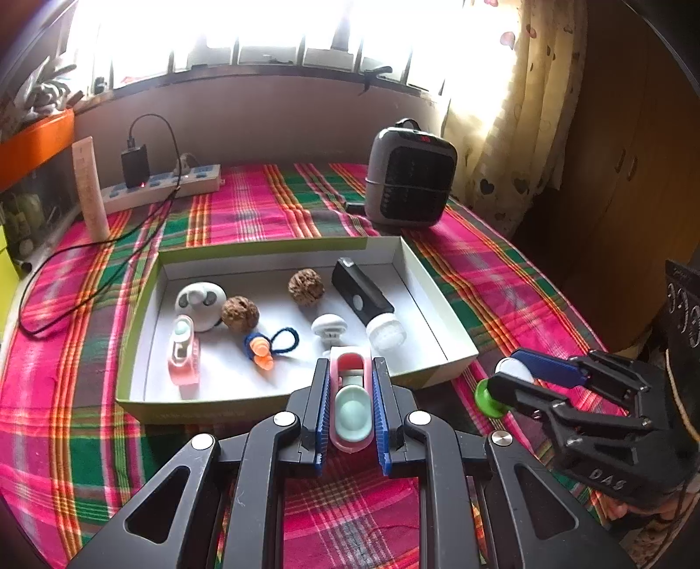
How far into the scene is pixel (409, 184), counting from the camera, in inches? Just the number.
12.2
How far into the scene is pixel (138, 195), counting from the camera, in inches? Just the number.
12.1
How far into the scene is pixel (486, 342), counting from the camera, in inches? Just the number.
9.2
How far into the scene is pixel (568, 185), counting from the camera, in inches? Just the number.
27.5
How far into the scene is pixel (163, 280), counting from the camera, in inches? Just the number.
8.1
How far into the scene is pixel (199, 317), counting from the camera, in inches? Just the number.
7.2
